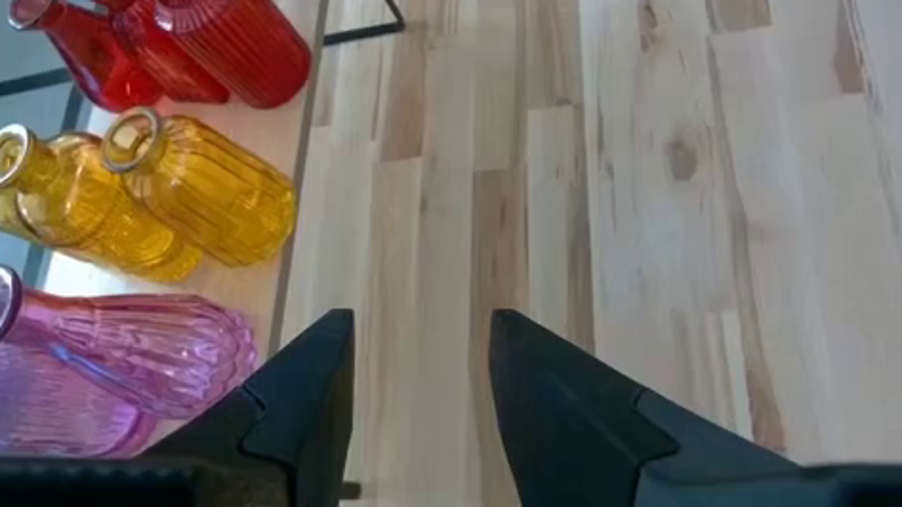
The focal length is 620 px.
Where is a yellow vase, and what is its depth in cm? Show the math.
Location: (214, 193)
Edges: (113, 125), (285, 239)
Apparent size = √((285 − 113)² + (239 − 125)²) = 206 px
True size ≈ 11.2 cm
Depth = focal length × true size ÷ apparent size = 620 × 11.2 ÷ 206 = 33.7 cm
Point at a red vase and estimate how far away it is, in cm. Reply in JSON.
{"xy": [220, 14], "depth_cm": 34.0}
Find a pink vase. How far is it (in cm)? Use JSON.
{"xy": [16, 405], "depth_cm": 29.1}
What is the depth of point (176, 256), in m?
0.371
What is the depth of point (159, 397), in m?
0.308
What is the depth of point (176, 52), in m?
0.386
